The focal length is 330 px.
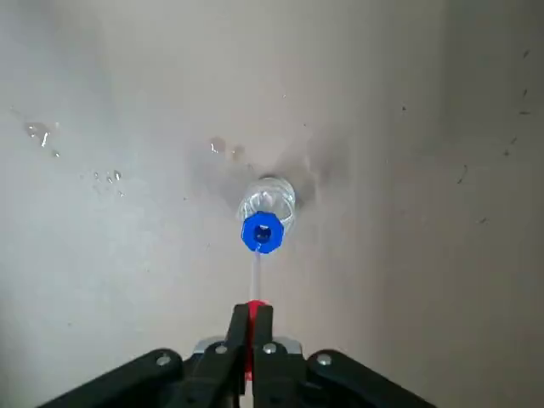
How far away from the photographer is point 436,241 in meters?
0.38

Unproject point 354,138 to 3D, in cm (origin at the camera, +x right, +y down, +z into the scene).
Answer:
(8.6, -7.2, 35.0)

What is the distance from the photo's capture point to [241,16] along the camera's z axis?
326mm

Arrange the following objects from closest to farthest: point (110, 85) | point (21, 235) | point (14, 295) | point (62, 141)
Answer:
point (110, 85)
point (62, 141)
point (21, 235)
point (14, 295)

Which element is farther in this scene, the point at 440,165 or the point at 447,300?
the point at 447,300

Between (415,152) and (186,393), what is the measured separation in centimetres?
33.6

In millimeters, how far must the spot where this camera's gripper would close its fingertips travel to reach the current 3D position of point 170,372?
61

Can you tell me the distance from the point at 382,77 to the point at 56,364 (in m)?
0.57

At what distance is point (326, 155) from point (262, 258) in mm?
144

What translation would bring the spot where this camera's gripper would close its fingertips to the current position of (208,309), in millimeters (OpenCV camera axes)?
(-75, 81, 271)

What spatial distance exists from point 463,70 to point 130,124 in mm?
353

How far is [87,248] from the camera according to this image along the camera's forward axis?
0.41 metres

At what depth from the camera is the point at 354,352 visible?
42.7cm

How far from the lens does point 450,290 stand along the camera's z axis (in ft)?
1.28

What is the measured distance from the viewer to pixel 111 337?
1.483ft

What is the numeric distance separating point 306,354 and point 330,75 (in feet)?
1.13

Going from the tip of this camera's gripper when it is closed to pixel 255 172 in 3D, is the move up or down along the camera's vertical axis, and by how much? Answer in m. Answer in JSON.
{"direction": "up", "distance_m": 0.091}

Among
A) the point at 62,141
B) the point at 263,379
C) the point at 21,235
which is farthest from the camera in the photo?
the point at 21,235

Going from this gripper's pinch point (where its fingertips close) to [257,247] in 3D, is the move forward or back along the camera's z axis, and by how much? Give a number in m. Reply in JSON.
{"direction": "forward", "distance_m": 0.121}

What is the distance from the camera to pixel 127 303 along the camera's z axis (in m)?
0.43

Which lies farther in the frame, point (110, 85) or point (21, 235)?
point (21, 235)

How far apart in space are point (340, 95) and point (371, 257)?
7.35 inches

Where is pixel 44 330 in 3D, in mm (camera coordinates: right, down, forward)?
(-320, 175, 458)

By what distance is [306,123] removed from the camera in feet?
1.15

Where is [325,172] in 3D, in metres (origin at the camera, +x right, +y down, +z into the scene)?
(0.057, -0.037, 0.363)

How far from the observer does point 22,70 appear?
14.12 inches

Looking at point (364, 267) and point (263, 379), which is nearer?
point (263, 379)
